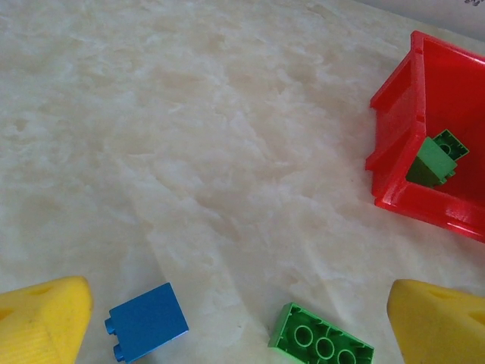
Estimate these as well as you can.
<question>Which direction, right or left, in the camera's frame, would you tell someone to slide the small blue studded plastic brick seen at (148, 324) so it sits level with the gripper side to side?
A: right B: left</question>
<answer>A</answer>
<question>If the small blue studded plastic brick seen at (148, 324) is tapped gently on its right side as the camera sees it, so it shifts a bit, are the green studded plastic brick seen at (322, 345) and the small blue studded plastic brick seen at (148, 324) further apart or closer together afterwards?
A: closer together B: further apart</question>
<answer>B</answer>
<question>Using clock directions with 12 straight ahead, is the green studded plastic brick seen at (322, 345) nearer 3 o'clock or 9 o'clock for someone in front of the camera facing it?
A: 3 o'clock B: 9 o'clock</question>
<answer>B</answer>
